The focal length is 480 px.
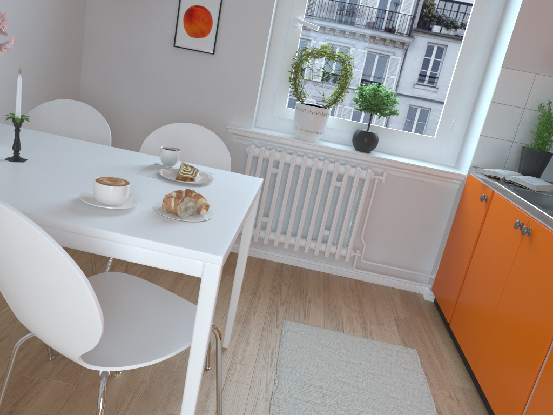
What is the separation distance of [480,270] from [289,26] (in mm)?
1744

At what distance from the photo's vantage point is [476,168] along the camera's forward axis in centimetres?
247

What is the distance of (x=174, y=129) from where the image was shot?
2.25 metres

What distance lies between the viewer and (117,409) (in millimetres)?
1632

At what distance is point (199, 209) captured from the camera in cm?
133

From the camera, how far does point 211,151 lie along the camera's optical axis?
226 centimetres

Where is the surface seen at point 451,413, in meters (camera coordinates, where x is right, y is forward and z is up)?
(0.77, 1.95, -0.86)

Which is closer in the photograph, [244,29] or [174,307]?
[174,307]

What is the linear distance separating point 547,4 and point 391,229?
1455 mm

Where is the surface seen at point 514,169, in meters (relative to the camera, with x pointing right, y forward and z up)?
(1.43, 2.71, 0.19)

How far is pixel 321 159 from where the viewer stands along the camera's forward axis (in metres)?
2.90

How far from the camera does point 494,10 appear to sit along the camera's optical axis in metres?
2.75

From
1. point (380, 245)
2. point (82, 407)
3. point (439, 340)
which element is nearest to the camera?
point (82, 407)

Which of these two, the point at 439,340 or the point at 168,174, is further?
the point at 439,340

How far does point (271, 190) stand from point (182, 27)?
3.60 feet

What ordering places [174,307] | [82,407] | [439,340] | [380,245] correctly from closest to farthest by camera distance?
[174,307] < [82,407] < [439,340] < [380,245]

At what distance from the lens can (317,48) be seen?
278 centimetres

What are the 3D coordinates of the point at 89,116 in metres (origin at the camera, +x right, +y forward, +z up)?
(-0.82, 2.27, 0.40)

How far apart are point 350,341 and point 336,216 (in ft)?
2.59

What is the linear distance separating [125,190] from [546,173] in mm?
2432

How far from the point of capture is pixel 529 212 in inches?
77.5

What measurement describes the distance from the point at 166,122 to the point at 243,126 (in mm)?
486

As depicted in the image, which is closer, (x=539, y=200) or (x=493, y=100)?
(x=539, y=200)
